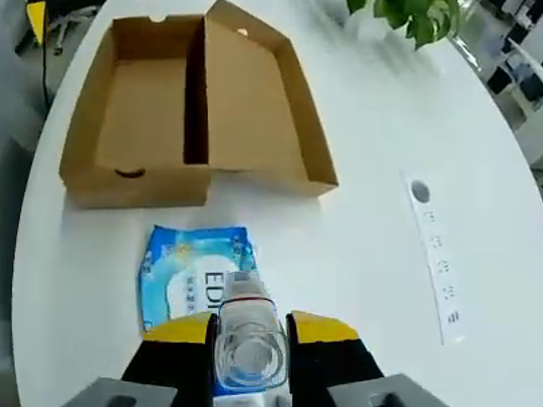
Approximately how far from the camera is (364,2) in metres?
0.438

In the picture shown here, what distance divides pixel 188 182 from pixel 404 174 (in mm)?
340

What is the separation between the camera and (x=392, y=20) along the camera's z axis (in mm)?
482

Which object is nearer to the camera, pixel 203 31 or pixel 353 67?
pixel 203 31

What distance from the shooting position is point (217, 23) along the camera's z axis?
376 millimetres

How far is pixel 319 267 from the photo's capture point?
0.332 metres

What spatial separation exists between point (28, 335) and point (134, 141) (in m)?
0.293

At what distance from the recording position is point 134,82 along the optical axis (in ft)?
1.259

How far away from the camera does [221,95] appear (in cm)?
30.7

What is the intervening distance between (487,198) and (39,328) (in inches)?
30.38

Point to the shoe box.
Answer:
[197, 109]

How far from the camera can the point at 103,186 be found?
0.816 ft

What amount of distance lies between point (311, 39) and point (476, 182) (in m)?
0.469

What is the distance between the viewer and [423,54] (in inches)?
26.14

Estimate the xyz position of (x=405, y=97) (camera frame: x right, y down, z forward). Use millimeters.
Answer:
(291, -223, 527)

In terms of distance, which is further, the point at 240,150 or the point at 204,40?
the point at 204,40

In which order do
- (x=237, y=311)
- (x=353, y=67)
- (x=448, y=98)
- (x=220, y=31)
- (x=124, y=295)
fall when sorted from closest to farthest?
(x=237, y=311) → (x=124, y=295) → (x=220, y=31) → (x=353, y=67) → (x=448, y=98)

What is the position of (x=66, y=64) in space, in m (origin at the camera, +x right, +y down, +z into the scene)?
(-1.285, -0.870, 1.275)

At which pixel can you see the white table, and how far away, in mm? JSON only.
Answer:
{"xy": [385, 182], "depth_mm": 409}
